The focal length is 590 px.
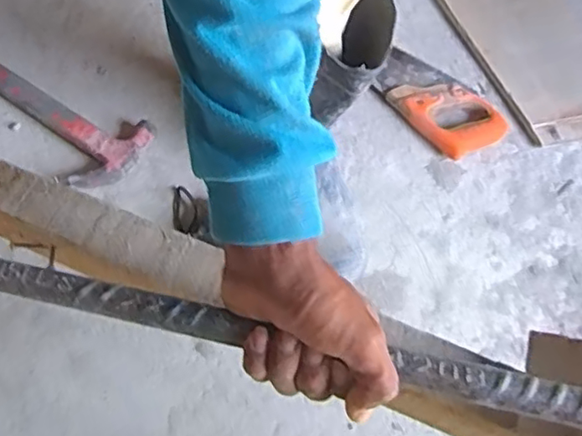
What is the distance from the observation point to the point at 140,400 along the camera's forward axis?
602mm

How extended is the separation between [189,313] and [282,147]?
12.2cm

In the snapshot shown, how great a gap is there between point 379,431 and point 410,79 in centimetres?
47.2

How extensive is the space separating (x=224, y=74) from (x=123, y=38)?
0.587 meters

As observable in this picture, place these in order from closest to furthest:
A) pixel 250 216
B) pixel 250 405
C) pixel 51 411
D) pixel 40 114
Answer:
pixel 250 216 < pixel 51 411 < pixel 250 405 < pixel 40 114

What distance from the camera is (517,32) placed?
96.5cm

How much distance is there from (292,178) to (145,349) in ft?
1.232

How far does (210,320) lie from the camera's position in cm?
35.9

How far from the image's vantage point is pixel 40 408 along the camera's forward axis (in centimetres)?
56.9

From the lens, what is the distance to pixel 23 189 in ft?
1.484

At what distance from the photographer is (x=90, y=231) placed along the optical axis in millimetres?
447

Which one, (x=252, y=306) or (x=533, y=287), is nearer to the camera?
(x=252, y=306)

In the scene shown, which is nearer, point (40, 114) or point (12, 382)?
point (12, 382)

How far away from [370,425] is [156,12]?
0.609 m

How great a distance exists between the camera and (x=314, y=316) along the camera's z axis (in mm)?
328

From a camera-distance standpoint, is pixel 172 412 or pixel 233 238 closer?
pixel 233 238

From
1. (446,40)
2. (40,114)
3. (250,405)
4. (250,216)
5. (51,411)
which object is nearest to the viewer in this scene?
(250,216)

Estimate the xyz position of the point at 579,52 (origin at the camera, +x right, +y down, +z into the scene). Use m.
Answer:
(0.414, -0.249, 0.965)

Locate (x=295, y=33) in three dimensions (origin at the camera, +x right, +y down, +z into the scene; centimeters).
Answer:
(0.1, -9.6, 30.9)

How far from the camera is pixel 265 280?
334mm

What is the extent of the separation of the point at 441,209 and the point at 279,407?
1.079 ft

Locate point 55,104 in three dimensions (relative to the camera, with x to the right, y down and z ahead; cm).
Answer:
(-30.1, -14.5, 70.5)

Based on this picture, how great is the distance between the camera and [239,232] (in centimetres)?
33.6
